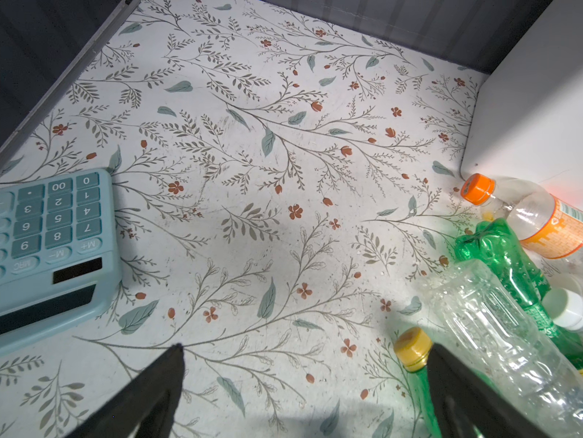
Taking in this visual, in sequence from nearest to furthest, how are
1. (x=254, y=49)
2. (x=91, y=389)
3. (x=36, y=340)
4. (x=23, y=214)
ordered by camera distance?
(x=36, y=340), (x=91, y=389), (x=23, y=214), (x=254, y=49)

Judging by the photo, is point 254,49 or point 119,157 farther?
point 254,49

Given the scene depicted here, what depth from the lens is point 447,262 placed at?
10.46 inches

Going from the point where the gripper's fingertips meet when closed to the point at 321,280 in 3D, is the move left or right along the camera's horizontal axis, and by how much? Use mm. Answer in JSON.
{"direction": "right", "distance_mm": 27}

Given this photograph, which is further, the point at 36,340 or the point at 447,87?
the point at 447,87

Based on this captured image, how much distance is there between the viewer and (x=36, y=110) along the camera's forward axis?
0.337 meters

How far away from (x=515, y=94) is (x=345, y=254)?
25.7 cm

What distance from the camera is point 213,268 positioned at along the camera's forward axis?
238mm

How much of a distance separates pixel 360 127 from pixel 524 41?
235 millimetres

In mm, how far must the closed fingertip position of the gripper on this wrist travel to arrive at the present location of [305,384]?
142

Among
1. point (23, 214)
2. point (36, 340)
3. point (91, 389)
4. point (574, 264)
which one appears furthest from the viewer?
point (574, 264)

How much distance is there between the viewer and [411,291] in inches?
9.81

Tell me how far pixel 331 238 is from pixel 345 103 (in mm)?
189

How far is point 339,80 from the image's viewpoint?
0.353m

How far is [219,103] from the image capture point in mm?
313

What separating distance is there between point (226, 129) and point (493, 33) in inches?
18.13

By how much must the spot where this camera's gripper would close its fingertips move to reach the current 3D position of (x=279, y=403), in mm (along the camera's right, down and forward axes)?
(-14, 91, 109)

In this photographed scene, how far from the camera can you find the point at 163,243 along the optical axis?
9.53 inches

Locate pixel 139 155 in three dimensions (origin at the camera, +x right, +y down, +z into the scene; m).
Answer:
(-0.164, -0.064, 0.276)

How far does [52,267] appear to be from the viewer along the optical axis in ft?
0.662

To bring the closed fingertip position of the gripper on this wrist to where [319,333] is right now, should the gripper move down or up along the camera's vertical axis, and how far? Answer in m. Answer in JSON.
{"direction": "down", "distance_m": 0.048}

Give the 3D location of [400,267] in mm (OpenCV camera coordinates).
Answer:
(118, 49, 258)

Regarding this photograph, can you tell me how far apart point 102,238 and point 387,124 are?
343 mm

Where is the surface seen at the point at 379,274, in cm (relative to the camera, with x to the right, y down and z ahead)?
(9.2, 5.4, 25.2)

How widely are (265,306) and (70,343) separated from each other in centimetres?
15.4

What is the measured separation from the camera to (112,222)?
22.8 centimetres
